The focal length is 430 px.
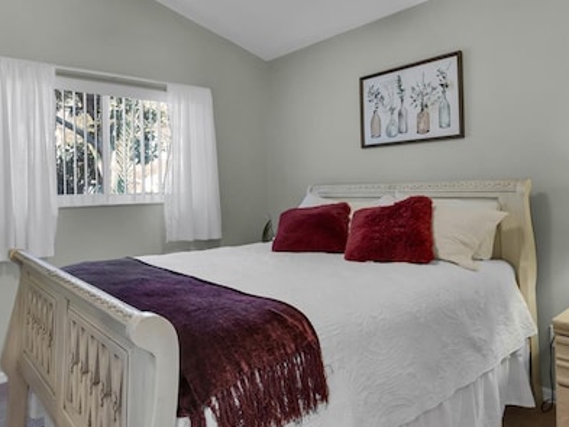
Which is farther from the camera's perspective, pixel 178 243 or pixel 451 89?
pixel 178 243

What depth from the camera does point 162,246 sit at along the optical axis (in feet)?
11.7

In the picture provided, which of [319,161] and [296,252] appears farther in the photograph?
[319,161]

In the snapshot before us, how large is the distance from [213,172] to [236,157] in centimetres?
46

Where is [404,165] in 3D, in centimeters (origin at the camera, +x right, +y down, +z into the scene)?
(86, -36, 322)

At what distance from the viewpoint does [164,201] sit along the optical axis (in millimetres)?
3514

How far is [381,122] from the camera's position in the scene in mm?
3308

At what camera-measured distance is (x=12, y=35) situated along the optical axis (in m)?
2.69

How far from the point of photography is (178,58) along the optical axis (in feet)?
11.7

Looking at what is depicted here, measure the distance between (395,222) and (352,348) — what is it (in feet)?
3.61

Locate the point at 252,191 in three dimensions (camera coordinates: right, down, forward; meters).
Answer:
(-0.32, -0.22, 4.21)

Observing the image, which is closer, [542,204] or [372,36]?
[542,204]

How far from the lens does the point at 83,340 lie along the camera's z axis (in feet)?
4.76

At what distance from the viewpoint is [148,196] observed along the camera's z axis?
3440mm

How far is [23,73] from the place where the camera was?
2656 millimetres

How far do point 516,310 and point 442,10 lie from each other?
193cm

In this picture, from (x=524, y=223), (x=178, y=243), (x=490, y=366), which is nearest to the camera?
(x=490, y=366)

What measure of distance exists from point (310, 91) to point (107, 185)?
1933 millimetres

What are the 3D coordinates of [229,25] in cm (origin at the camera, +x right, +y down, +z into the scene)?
(-49, -165, 364)

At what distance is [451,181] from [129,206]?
7.72ft

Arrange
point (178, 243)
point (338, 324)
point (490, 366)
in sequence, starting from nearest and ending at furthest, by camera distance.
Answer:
1. point (338, 324)
2. point (490, 366)
3. point (178, 243)

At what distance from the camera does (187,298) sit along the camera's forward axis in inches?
60.9

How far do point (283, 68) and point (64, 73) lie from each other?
2008 millimetres
